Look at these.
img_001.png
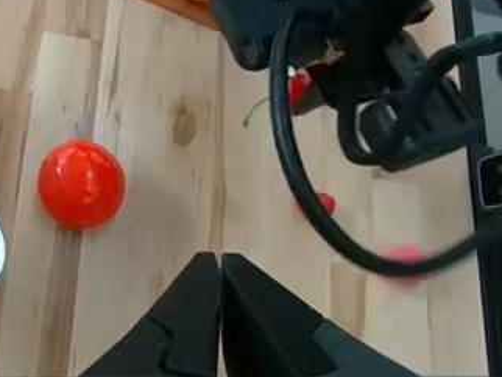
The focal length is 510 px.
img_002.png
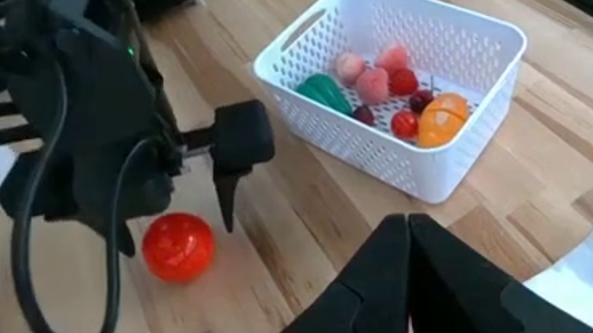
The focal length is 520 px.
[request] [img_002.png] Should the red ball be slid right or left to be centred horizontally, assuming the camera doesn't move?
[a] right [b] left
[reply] a
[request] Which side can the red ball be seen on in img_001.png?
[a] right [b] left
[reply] b
